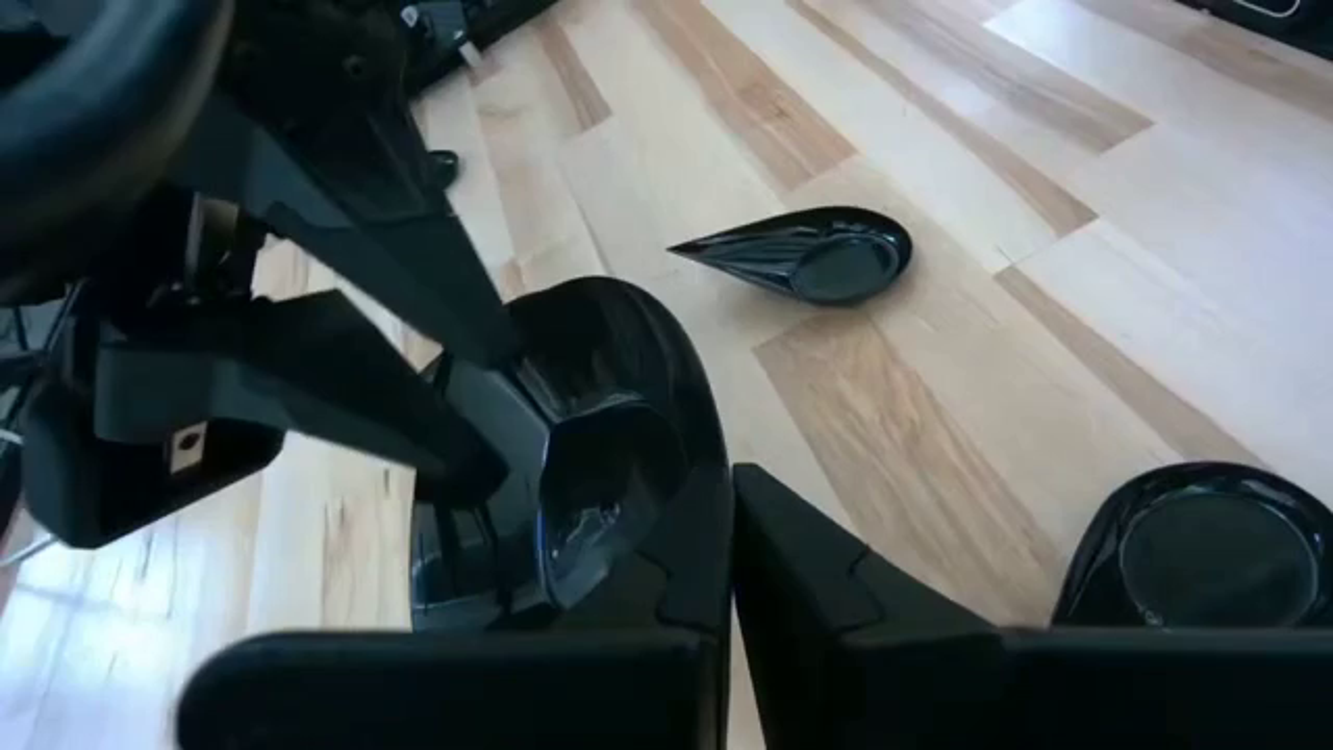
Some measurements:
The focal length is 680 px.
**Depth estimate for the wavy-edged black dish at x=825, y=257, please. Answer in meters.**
Its depth is about 0.278 m.

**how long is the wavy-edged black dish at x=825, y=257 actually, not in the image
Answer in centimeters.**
It's 9.5 cm long.

